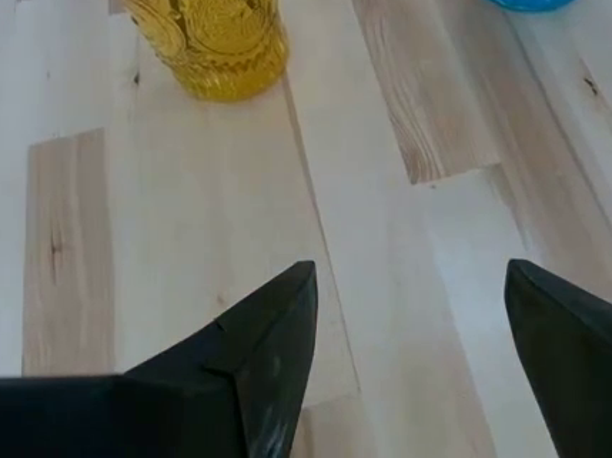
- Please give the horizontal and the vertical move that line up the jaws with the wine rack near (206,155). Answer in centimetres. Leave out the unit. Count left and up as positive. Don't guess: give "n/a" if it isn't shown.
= n/a
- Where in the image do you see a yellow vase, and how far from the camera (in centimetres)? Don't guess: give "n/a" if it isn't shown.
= (200,16), 19.0 cm
